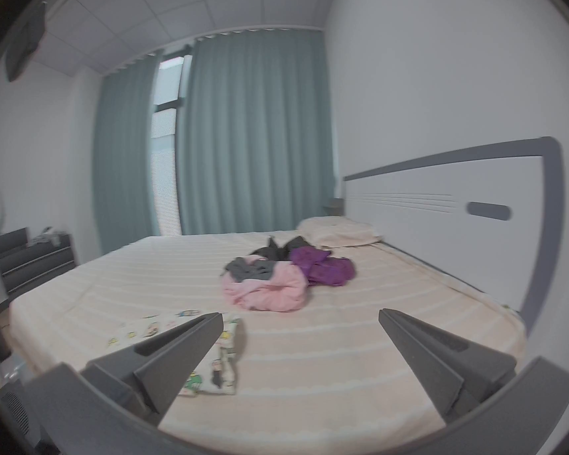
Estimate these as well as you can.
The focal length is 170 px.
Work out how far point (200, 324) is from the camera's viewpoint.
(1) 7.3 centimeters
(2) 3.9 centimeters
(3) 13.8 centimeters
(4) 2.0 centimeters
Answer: 1
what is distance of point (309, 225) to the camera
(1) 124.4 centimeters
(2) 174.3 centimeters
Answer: 1
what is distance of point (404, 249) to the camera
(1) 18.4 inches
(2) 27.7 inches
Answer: 2
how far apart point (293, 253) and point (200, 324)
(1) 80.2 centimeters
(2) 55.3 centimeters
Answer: 2
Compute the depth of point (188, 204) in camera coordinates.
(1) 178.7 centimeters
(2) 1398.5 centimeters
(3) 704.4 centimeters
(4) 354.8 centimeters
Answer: 1
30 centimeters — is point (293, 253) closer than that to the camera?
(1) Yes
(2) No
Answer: 2
